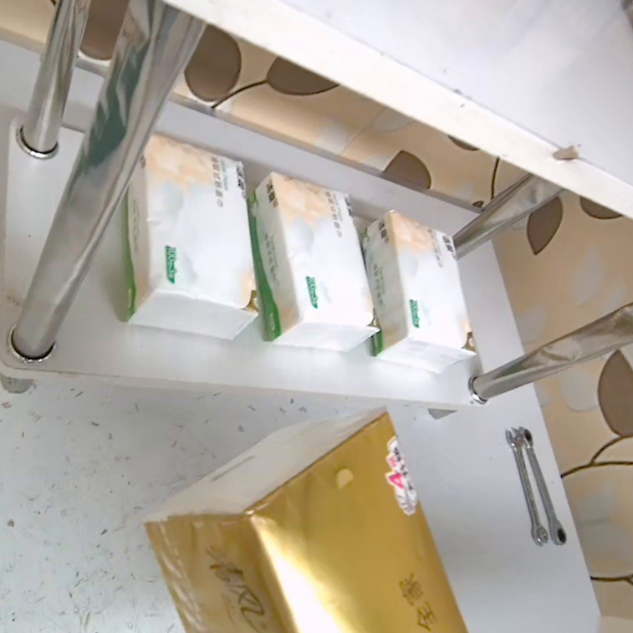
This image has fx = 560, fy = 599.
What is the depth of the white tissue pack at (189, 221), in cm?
40.4
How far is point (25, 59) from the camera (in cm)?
53.2
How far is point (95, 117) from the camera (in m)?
0.22
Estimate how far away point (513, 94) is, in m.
0.23
